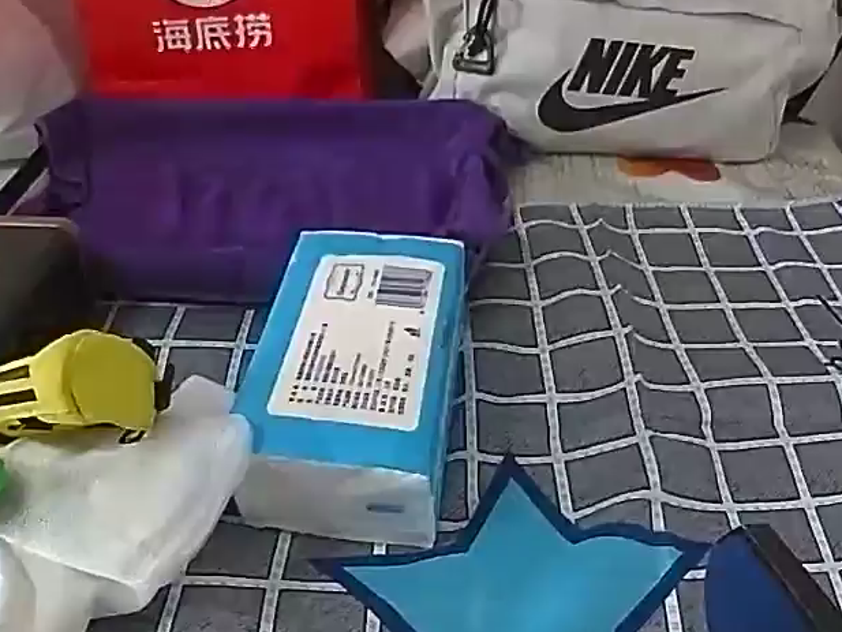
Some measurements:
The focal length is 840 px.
Query: If the arms must not cross, with one working from the image's left and the other from its right, which object goes to the right arm, the blue tissue pack or the blue star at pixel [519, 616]?
Result: the blue star
Query: If a wiper moved leftward across the whole photo, which would it pass later, the blue tissue pack or the blue star?
Result: the blue tissue pack
Query: Scanning this photo from top to bottom, which do you reach first, the blue tissue pack or the blue star?
Result: the blue tissue pack
